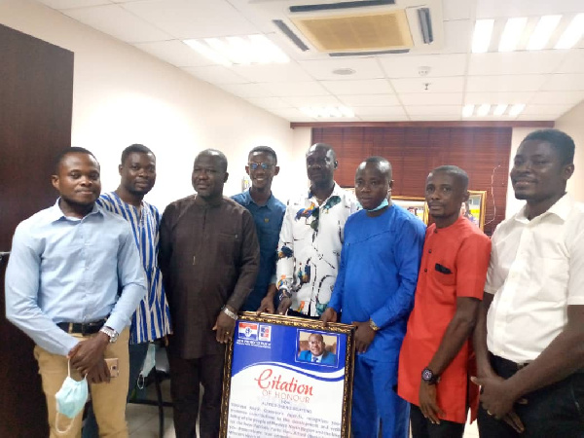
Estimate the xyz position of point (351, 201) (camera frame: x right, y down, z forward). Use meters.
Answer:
(0.33, -0.09, 2.25)

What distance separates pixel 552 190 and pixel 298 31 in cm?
215

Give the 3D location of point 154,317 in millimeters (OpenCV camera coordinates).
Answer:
(-674, 483, 2018)

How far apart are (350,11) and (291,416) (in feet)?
7.43

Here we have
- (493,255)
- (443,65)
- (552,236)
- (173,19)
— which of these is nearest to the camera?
(552,236)

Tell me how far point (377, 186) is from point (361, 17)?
4.19 ft

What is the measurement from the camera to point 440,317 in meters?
1.64

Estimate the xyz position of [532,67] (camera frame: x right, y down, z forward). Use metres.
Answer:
(2.13, -1.34, 3.65)

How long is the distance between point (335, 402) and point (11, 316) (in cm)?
138

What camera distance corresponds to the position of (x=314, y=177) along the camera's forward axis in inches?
87.8

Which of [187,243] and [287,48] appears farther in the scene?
[287,48]

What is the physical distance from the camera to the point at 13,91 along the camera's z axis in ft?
6.68

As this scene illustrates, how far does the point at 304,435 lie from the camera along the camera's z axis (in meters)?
1.90

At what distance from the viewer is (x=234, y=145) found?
5293 mm

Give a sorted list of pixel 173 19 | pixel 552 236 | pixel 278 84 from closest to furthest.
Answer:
1. pixel 552 236
2. pixel 173 19
3. pixel 278 84

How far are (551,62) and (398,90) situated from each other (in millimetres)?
1496

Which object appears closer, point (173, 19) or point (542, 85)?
point (173, 19)

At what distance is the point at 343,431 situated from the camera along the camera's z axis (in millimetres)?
1859

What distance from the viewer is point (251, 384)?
1985mm

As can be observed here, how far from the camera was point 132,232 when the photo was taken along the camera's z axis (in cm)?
193

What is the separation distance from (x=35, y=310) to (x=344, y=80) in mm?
3606

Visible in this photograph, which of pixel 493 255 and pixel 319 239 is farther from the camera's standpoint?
pixel 319 239

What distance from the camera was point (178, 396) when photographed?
2.11 m
